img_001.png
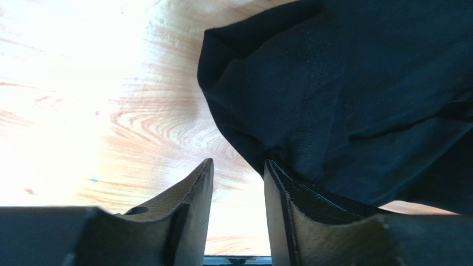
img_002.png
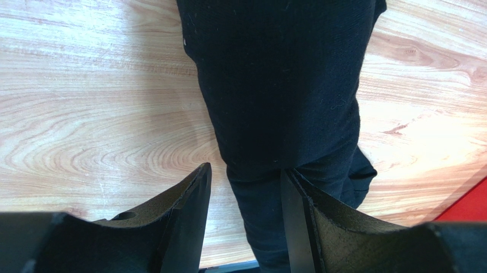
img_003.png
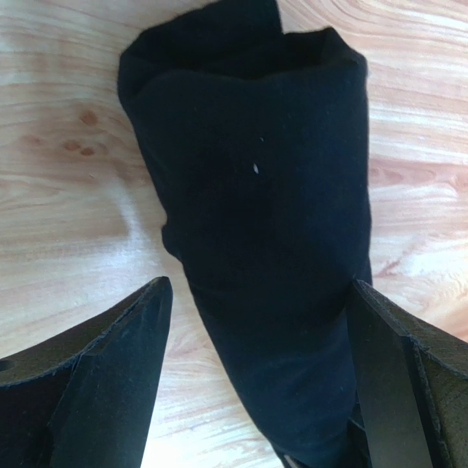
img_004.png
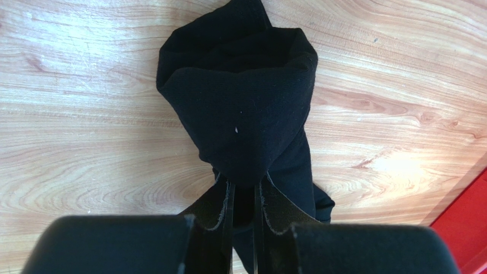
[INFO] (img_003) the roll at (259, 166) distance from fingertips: 4.8cm
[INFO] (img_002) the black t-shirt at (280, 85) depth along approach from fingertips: 1.4cm
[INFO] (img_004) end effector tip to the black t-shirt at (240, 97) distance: 5.7cm
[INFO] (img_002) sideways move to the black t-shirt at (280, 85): 1.6cm right
